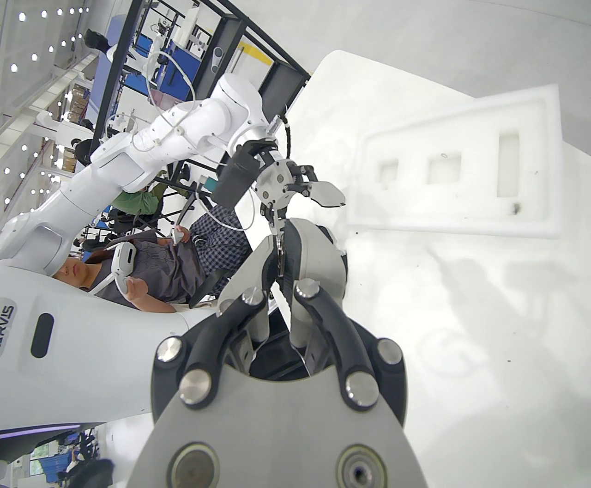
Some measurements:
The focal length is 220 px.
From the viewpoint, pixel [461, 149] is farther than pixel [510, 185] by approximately 5 centimeters.
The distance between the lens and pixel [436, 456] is 31 centimeters.
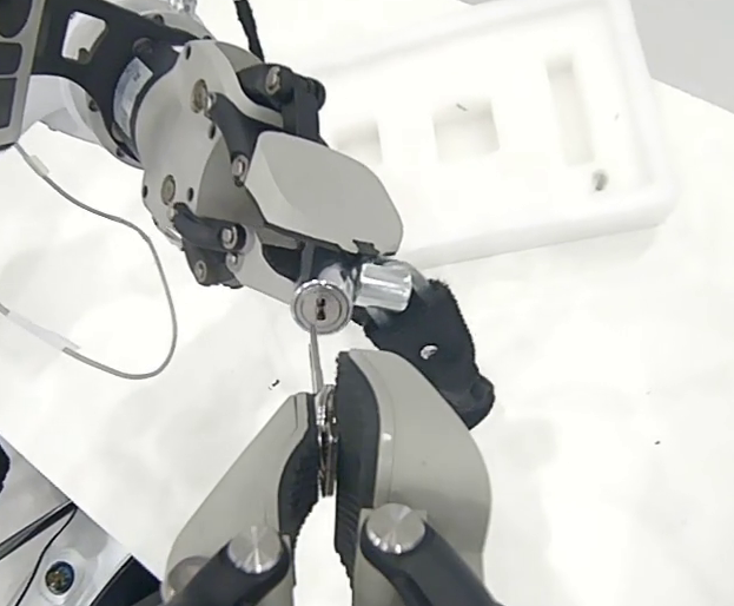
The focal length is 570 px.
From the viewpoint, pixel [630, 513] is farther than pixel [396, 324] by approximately 22 centimeters.
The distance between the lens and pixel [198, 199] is 22 centimeters.
